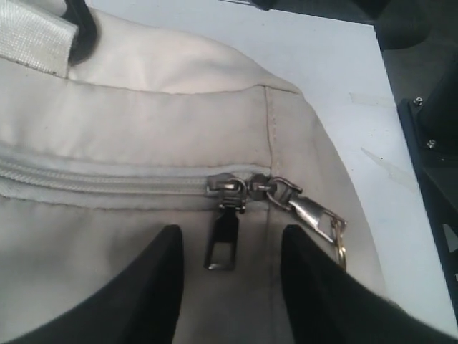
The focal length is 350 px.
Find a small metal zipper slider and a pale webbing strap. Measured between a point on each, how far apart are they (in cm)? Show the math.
Small metal zipper slider: at (231, 189), depth ≈ 12.2 cm
Pale webbing strap: at (37, 39), depth ≈ 12.5 cm
Gap in the image plane ≈ 8.6 cm
Depth gap = 12.5 − 12.2 = 0.3 cm
Distance = √(gap in the image plane² + depth gap²) = √(8.6² + 0.3²) = 8.6 cm
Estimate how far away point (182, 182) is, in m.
0.122
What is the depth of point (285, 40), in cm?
51.8
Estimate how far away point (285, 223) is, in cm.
12.5
